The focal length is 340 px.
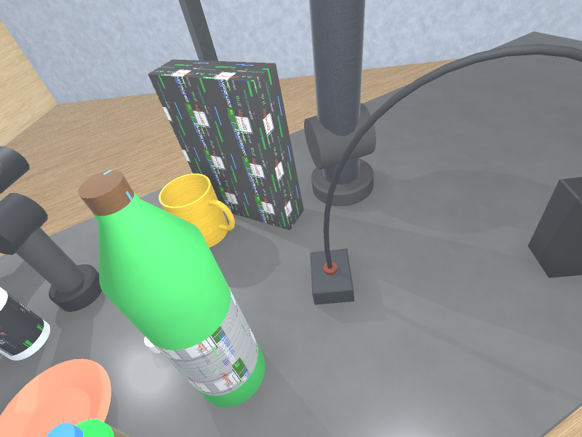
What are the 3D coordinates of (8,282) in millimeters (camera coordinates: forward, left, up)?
(630, 521, -119)

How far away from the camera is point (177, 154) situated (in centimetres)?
253.2

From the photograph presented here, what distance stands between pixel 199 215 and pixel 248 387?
10.86 inches

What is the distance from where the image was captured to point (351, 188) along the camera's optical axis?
1.986 ft

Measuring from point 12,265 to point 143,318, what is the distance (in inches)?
22.92

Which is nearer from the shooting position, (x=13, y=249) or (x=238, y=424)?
(x=238, y=424)

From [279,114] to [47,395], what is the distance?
1.616ft

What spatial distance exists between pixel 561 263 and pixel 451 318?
0.155m

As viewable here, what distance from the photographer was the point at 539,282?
0.458 metres

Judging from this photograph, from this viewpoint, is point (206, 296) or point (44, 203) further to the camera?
point (44, 203)

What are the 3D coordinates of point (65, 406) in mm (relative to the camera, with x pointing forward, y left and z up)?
(442, 292, -242)

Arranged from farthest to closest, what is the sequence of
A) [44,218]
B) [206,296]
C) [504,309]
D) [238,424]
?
[44,218]
[504,309]
[238,424]
[206,296]

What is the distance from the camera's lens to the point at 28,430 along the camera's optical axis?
1.401 feet

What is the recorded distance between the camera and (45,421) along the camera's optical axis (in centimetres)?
43.2

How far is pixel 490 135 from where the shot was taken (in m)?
0.705

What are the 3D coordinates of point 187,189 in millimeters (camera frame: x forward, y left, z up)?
(618, 188, 52)

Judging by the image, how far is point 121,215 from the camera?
0.765 feet

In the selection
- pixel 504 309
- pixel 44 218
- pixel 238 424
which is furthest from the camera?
pixel 44 218

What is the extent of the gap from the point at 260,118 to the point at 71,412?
0.449m

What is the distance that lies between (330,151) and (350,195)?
0.095 m

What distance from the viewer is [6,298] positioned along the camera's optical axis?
1.549 feet

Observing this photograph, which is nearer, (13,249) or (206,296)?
(206,296)

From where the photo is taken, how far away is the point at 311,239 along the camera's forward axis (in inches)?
22.89
